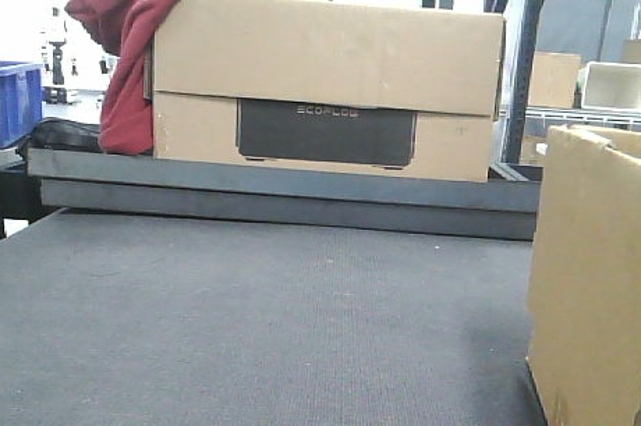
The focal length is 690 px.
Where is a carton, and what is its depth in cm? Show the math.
Position in the image: (330, 87)
Endpoints: (154, 74), (496, 98)
Apparent size = sqrt((496 - 154)^2 + (98 - 74)^2) = 343 px
True size: about 45.5 cm
Depth = focal length * true size / apparent size = 690 * 45.5 / 343 = 91.5 cm
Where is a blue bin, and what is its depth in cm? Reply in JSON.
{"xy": [20, 112], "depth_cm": 150.0}
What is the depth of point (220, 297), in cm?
67.5
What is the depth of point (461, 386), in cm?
52.2
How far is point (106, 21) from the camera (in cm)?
94.2
